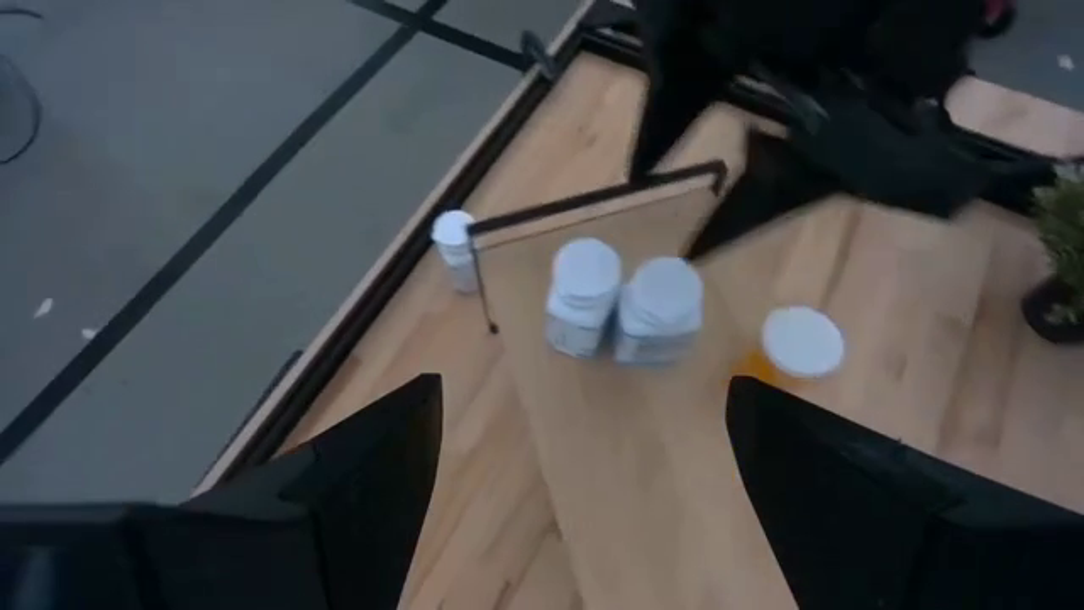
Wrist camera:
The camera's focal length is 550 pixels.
Please check if the white cap at (800, 332)'s width goes beyond 2 cm. Format: JSON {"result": true}
Could you estimate how far the white bottle at (585, 287) is from the camera? I need it in centimetres. Format: JSON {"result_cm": 31.0}
